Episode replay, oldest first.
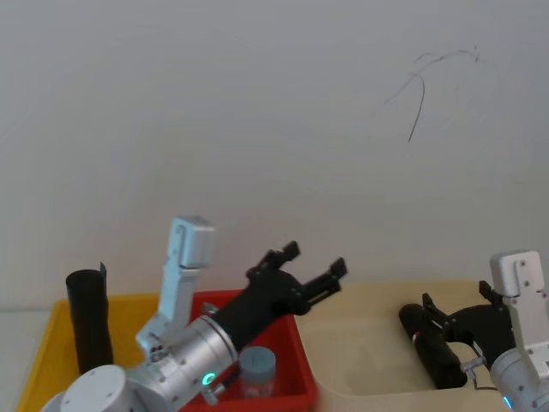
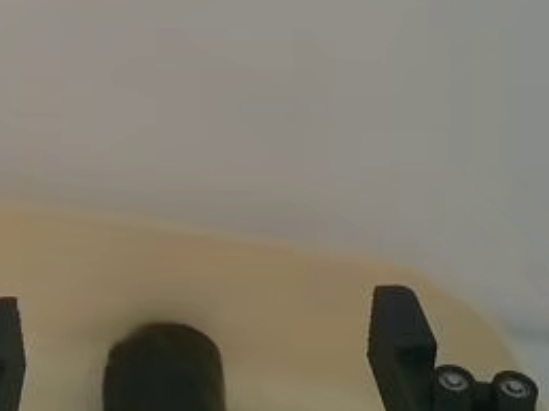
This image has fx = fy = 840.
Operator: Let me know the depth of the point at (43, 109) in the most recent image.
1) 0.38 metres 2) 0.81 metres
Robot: 1
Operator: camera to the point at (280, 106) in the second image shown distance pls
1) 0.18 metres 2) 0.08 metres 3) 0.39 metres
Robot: 3
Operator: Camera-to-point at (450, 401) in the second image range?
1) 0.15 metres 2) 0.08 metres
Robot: 1
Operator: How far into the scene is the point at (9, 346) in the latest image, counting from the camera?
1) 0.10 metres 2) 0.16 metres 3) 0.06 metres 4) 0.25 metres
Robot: 2
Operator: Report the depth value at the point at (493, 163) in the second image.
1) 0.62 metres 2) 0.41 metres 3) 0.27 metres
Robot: 2
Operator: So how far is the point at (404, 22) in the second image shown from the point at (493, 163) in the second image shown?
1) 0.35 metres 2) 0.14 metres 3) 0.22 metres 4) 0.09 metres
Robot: 4
